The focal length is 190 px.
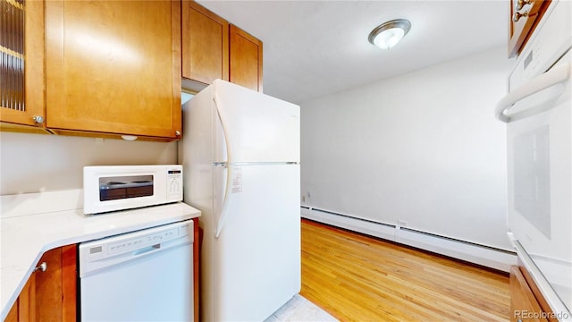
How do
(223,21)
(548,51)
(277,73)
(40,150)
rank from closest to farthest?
(548,51) < (40,150) < (223,21) < (277,73)

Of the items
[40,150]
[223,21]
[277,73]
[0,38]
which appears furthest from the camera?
[277,73]

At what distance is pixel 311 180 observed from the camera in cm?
388

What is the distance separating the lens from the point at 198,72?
1.44 meters

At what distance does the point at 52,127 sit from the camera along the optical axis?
0.96m

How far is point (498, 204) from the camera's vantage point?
201cm

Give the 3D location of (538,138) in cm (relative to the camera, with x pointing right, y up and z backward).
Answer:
(60, 5, -46)

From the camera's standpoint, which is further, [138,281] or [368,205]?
[368,205]

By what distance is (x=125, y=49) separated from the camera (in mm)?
1153

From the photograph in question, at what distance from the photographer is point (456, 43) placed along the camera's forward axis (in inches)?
76.1

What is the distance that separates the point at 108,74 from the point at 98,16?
12.2 inches

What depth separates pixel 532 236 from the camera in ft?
1.63

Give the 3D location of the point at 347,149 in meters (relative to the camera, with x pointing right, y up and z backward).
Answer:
(1.04, 0.19, -3.31)

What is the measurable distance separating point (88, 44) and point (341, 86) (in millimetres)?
2909

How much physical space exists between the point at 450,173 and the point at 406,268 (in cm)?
122

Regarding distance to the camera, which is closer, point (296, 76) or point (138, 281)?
point (138, 281)

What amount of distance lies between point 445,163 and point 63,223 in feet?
11.0

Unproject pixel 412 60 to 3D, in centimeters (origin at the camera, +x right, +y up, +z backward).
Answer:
(148, 118, -227)

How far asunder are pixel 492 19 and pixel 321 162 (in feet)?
8.65

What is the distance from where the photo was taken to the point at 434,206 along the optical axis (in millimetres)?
2416

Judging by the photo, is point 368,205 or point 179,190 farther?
point 368,205

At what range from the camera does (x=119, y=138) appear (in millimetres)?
1370

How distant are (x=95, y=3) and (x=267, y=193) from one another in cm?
145
